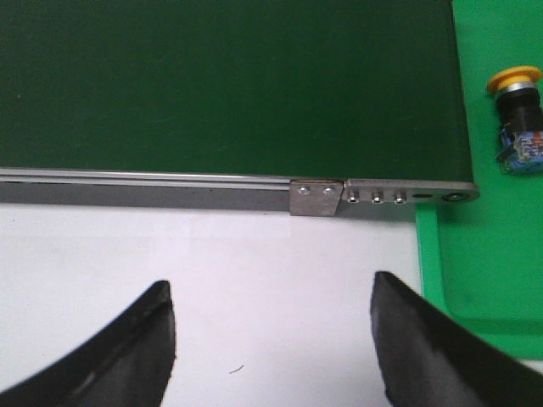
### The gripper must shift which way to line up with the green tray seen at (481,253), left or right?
right

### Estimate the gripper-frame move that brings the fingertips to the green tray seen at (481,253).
right 15.0 cm, down 7.7 cm, forward 17.4 cm

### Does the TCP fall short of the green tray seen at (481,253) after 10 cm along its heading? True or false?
true

